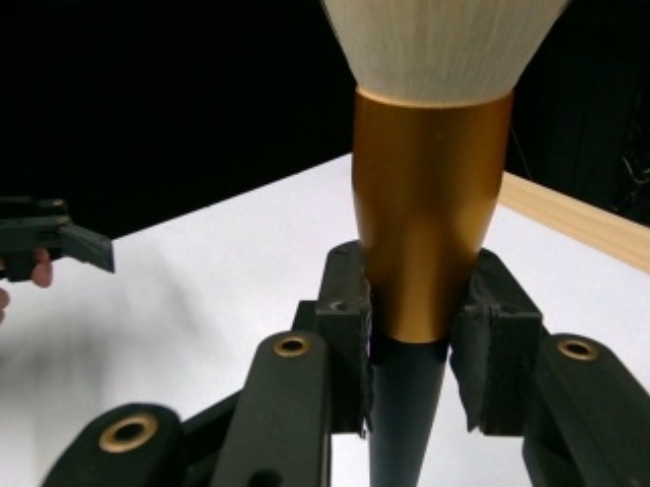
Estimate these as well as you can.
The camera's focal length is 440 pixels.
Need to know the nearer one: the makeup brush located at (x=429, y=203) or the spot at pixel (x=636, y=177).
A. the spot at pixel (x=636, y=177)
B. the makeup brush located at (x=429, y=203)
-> B. the makeup brush located at (x=429, y=203)
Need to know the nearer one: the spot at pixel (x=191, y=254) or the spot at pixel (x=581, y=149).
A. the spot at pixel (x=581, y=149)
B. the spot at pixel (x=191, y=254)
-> B. the spot at pixel (x=191, y=254)
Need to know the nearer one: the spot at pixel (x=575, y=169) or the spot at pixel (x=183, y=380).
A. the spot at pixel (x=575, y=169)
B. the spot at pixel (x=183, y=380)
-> B. the spot at pixel (x=183, y=380)
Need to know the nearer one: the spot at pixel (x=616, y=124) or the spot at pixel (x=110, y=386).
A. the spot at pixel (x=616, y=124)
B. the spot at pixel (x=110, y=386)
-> B. the spot at pixel (x=110, y=386)
